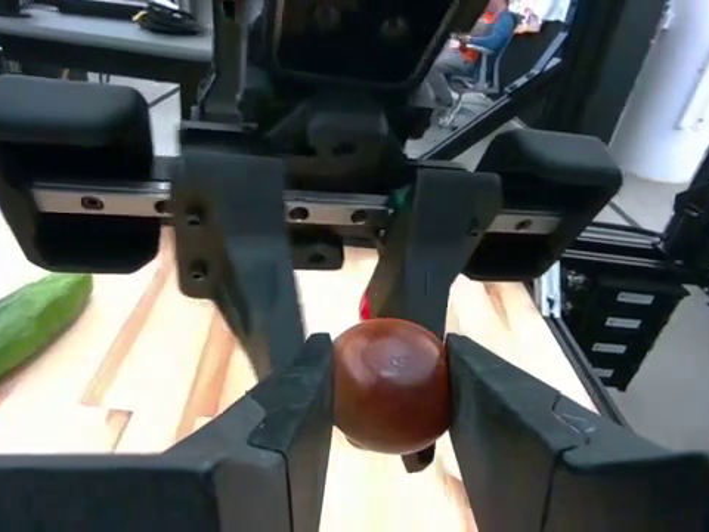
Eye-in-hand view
Question: What's the straight distance from point x=95, y=473 over to point x=399, y=423? Give it in centimeters. Roughly is fine.
Answer: 7 cm

Question: Can you tell how far point x=40, y=244 is from the camera? Give it in centimeters. Roughly is fine.
Answer: 14 cm

Question: From the camera, how far is point x=564, y=432? Give it in centimeters. Roughly is fine.
Answer: 6 cm

